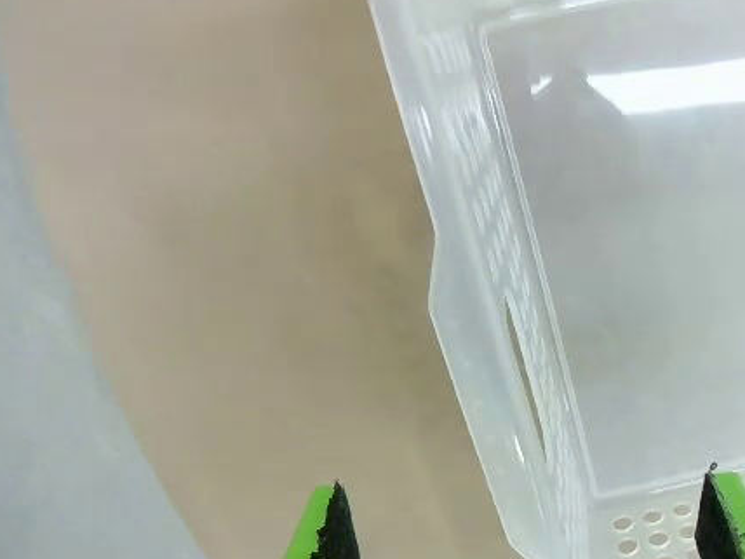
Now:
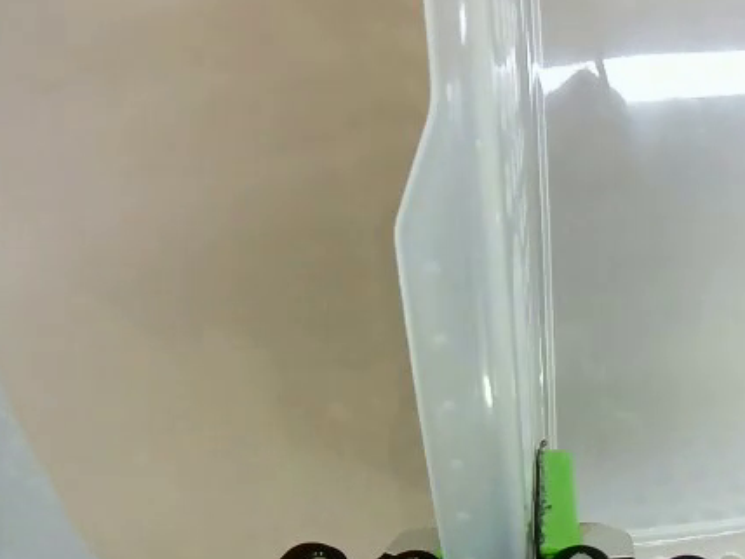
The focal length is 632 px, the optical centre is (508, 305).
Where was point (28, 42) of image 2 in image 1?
[153, 116]
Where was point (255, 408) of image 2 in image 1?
[355, 406]
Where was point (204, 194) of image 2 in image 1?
[318, 241]
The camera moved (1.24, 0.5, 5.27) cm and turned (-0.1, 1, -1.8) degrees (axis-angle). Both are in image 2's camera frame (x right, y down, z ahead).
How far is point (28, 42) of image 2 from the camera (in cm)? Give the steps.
In image 1: (153, 116)
Lens distortion: too large to triangulate
Depth: about 12.8 cm
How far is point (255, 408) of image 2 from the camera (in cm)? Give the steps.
In image 1: (355, 406)
Lens distortion: too large to triangulate
Depth: about 17.3 cm
